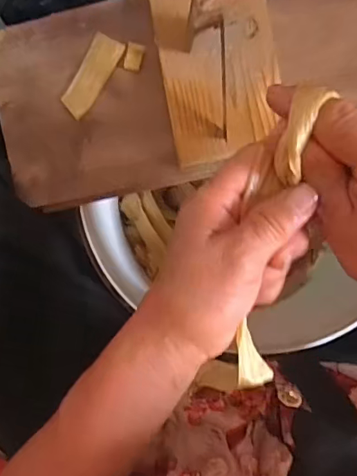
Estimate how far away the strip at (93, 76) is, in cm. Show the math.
Edge pixels: (112, 38), (71, 114)
Physical span ≈ 7.4 cm
Apparent span = √((112 - 71)² + (114 - 38)²) = 86 px
Focal length ≈ 470 px
Distance from the camera = focal length · physical span / apparent span = 470 · 7.4 / 86 = 40.4 cm
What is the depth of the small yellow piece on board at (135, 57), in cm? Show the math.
Edge pixels: (137, 43), (130, 71)
Physical span ≈ 2.4 cm
Apparent span = √((137 - 130)² + (71 - 43)²) = 29 px
Distance from the camera = focal length · physical span / apparent span = 470 · 2.4 / 29 = 38.9 cm
